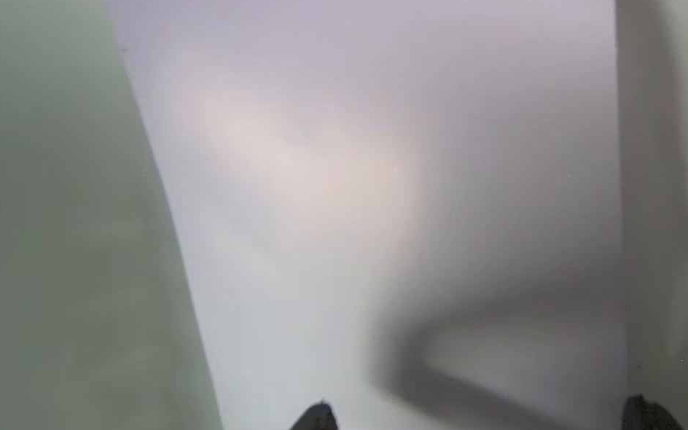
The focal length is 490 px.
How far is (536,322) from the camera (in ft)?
0.33

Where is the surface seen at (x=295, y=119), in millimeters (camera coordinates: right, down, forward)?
(-9, -19, 106)

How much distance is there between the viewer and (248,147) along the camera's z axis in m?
0.12

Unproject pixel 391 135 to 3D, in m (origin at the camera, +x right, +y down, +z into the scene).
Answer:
(0.010, -0.015, 0.098)

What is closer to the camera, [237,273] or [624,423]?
[624,423]

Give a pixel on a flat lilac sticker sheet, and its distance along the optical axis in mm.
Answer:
(360, 71), 94 mm

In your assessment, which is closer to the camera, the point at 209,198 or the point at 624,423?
the point at 624,423

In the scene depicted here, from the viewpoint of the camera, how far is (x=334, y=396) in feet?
0.43

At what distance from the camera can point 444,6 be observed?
3.19 inches

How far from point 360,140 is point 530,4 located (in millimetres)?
42

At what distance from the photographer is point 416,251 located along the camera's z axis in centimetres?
10.8

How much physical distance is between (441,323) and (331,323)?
2.7cm

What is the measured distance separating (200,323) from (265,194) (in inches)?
1.69

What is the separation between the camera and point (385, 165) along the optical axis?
102 millimetres

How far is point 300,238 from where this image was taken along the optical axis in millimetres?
120

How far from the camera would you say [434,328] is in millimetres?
112

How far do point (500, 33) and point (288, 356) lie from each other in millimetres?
90

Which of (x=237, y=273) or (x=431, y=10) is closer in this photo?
(x=431, y=10)
